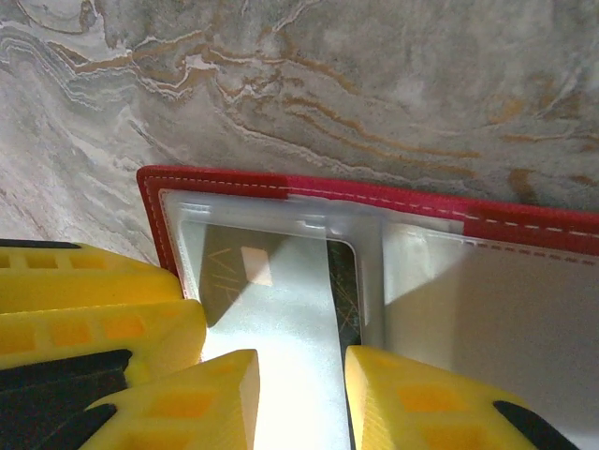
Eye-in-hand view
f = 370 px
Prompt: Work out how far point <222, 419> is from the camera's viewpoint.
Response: ~2.3 in

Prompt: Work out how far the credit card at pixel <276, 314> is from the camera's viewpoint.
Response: ~4.1 in

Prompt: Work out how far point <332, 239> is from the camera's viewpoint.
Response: ~3.3 in

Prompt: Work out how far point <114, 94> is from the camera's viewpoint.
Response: ~4.6 in

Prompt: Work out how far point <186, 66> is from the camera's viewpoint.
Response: ~3.8 in

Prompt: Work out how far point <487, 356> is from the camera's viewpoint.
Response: ~3.0 in

